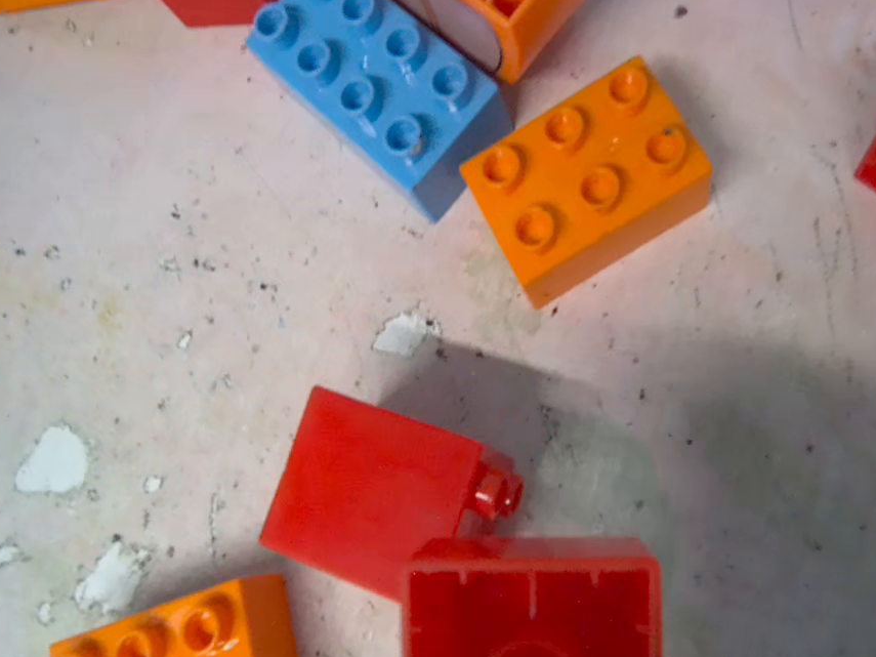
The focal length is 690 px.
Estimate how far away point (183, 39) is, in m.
0.209
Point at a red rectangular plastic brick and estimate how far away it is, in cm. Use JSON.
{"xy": [533, 618], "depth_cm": 8.4}
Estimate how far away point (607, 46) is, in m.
0.182
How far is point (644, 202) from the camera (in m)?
0.151
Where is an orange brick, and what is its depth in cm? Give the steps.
Pixel: (601, 173)
Opposite edges: (497, 238), (684, 124)
Size in the image = sqrt((684 - 497)**2 + (238 - 124)**2) = 219 px
Physical size ~ 4.6 cm
Distance from the camera = focal length * physical size / size in the image = 690 * 4.6 / 219 = 14.5 cm
